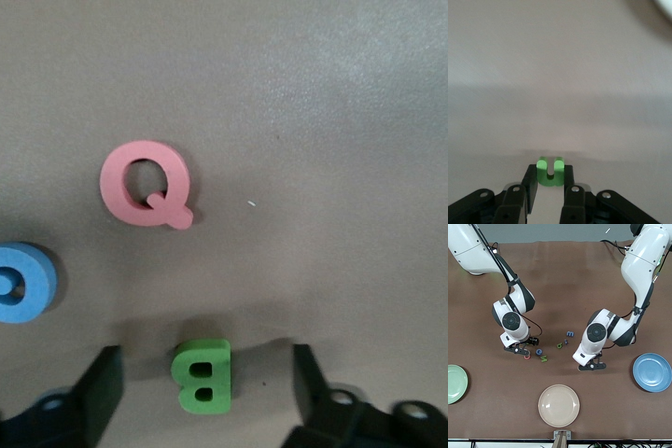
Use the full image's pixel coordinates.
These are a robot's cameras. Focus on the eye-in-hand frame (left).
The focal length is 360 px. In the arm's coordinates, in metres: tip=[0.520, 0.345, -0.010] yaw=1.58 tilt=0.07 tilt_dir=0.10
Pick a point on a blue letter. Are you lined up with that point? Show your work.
Blue letter: pixel (12, 283)
Going straight down, the gripper lands at: (206, 356)
Error right in the image ≈ -0.075 m
Error up in the image ≈ 0.042 m
Image right, in the arm's axes = (cos(yaw), sin(yaw)) = (cos(1.58), sin(1.58)) = (-0.009, 1.000)
Image up, in the arm's axes = (-sin(yaw), cos(yaw)) = (-1.000, -0.009)
Move = error right * image right + error up * image up = -0.075 * (-0.009, 1.000) + 0.042 * (-1.000, -0.009) = (-0.041, -0.075) m
New position = tip + move = (0.520, 0.345) + (-0.041, -0.075) = (0.479, 0.270) m
Distance to move = sqrt((-0.041)^2 + (-0.075)^2) = 0.085 m
Lined up (within 0.02 m)? 0.085 >= 0.02, so no
